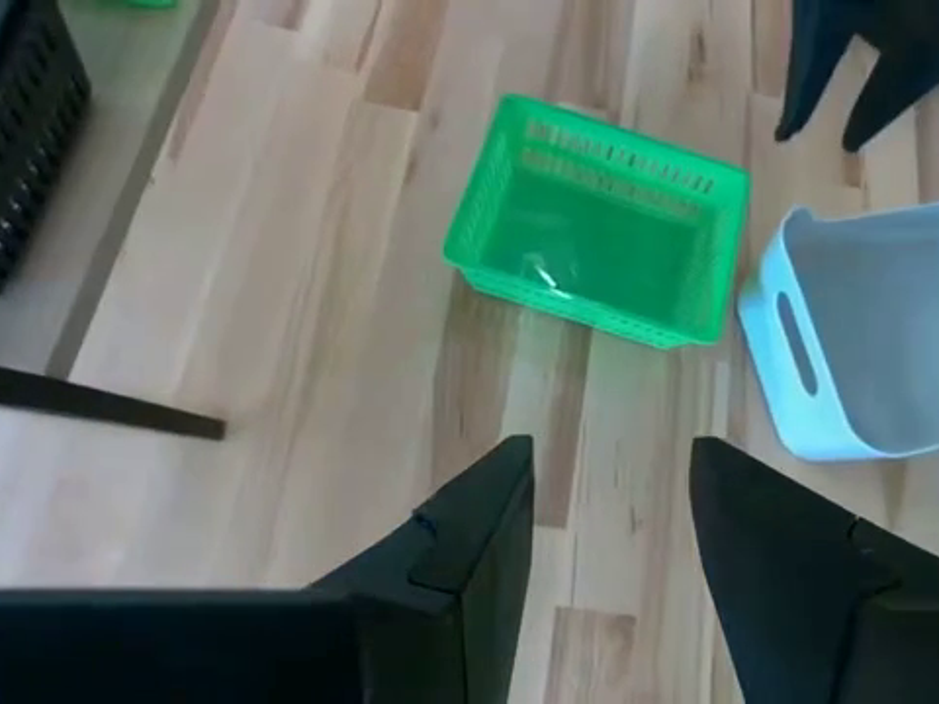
Estimate the vertical offset, in the tool frame, from the end-effector axis to the black basket located at (10, 79).
[A] 6.9 centimeters down [B] 6.9 centimeters up
Answer:
B
How far ahead of your fingertips is the green basket located at (597, 223), counting only the way the gripper faces?
[A] 69.9 centimeters [B] 31.9 centimeters [C] 6.7 centimeters [D] 14.6 centimeters
Answer:
B
What forward advance puts the fingertips level with the black basket located at (10, 79)?
[A] 21.2 centimeters [B] 10.2 centimeters
Answer:
B
How far does the black basket located at (10, 79) sit to either side of the jaws?
[A] 17.2 centimeters to the right [B] 17.2 centimeters to the left
Answer:
B
